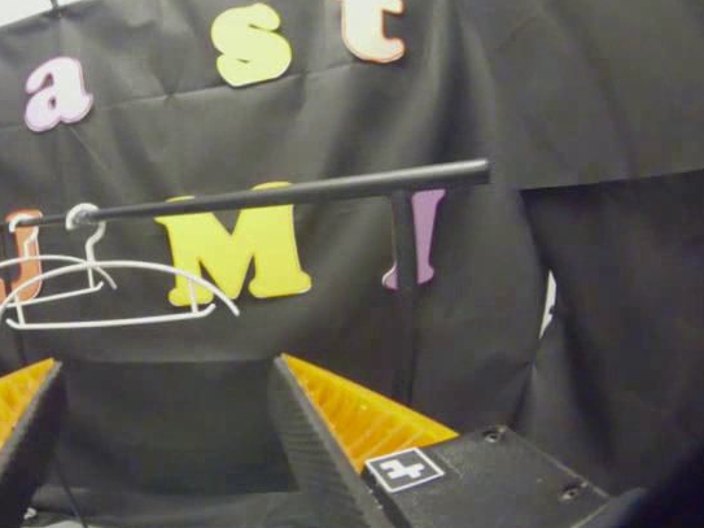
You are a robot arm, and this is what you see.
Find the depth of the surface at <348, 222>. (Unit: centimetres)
86.8 centimetres
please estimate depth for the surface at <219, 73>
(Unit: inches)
30.6 inches
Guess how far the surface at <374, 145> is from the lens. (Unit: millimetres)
843 millimetres
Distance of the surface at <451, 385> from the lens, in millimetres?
965 millimetres
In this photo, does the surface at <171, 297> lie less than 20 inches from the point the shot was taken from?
no
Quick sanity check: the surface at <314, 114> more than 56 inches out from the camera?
no
